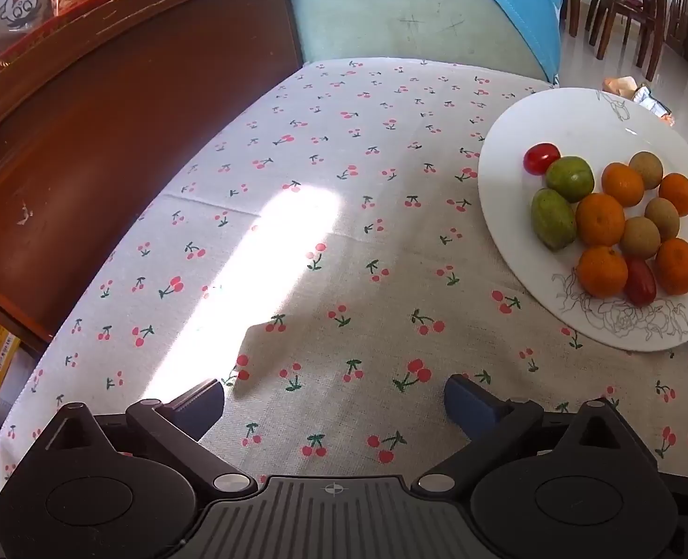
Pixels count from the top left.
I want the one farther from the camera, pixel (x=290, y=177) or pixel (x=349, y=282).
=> That would be pixel (x=290, y=177).
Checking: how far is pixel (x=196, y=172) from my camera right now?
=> Pixel (x=196, y=172) sits about 26.8 centimeters away.
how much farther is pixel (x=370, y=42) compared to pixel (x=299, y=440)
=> by 21.7 centimeters
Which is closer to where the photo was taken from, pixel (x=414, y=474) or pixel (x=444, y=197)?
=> The nearer one is pixel (x=414, y=474).
